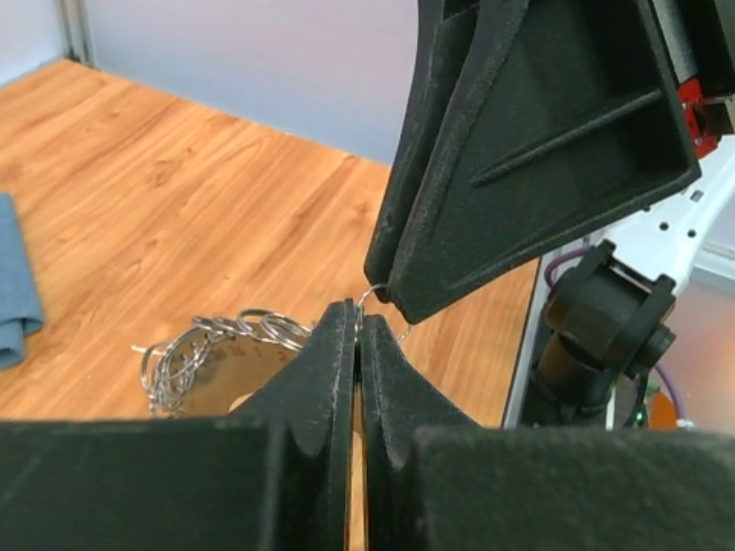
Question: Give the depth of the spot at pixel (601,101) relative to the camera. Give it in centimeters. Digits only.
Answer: 14.1

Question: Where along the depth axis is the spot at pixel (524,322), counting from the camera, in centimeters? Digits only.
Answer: 59.2

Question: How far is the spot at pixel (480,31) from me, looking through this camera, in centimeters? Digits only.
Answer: 13.5

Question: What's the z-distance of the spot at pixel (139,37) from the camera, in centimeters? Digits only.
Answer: 83.1

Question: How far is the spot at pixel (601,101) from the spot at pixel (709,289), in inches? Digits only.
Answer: 24.9

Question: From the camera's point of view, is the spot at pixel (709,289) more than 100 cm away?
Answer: no

